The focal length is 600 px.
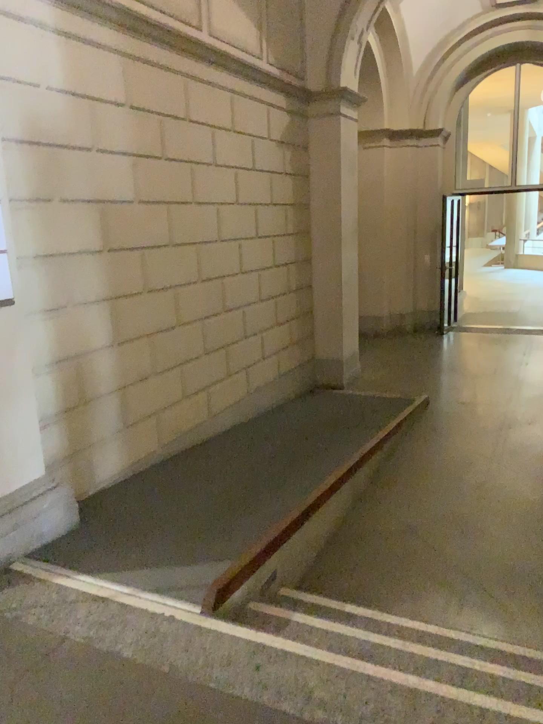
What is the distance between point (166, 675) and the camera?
203cm

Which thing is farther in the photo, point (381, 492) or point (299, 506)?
point (381, 492)

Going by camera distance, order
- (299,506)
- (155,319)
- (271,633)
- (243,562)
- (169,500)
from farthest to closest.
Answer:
(155,319)
(169,500)
(299,506)
(243,562)
(271,633)

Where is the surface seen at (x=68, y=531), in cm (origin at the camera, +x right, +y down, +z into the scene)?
(-103, 86, 302)

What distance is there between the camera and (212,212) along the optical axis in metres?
4.61

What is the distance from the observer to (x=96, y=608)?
2.40 m

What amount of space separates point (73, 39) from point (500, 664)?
11.7ft

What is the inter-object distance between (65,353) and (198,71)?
2.37 meters

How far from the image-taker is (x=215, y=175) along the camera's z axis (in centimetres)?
463

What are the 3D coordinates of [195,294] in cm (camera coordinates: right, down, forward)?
(-57, -49, 446)

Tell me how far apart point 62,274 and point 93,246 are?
1.01ft

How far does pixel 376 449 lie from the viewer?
448cm

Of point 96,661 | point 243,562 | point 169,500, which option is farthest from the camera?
point 169,500

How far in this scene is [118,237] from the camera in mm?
3658

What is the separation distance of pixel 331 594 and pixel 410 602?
39 centimetres

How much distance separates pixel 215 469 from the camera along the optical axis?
397 cm

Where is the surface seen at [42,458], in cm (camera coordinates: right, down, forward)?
(-115, 49, 301)

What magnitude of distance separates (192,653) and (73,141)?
263cm

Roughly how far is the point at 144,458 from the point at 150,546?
1.19 m

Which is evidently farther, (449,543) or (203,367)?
(203,367)

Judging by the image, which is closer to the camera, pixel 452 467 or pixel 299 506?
pixel 299 506

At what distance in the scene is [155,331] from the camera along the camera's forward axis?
404 cm

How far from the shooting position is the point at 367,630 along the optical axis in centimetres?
246
